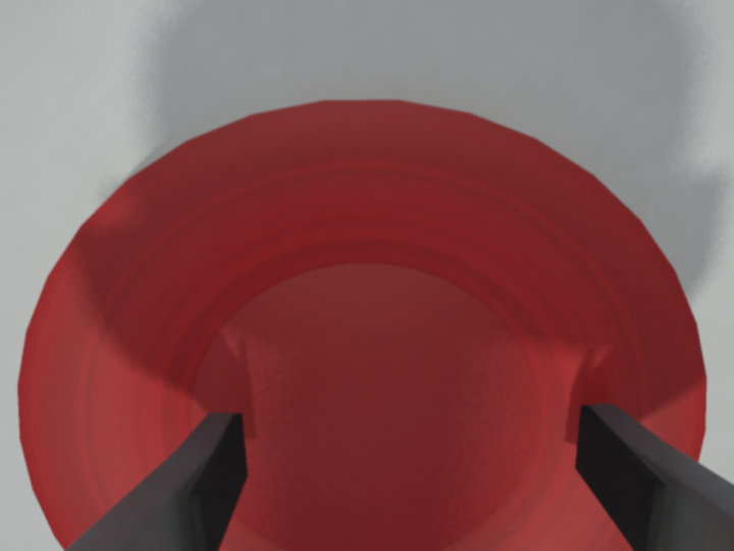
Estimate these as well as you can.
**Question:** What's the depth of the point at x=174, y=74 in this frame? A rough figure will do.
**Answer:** about 0.10 meters

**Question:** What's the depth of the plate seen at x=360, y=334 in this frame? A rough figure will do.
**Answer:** about 0.12 meters

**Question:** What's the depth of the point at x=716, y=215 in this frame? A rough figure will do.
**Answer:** about 0.11 meters

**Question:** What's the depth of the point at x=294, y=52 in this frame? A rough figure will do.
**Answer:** about 0.10 meters

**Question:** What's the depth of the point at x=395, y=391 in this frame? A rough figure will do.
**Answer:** about 0.12 meters

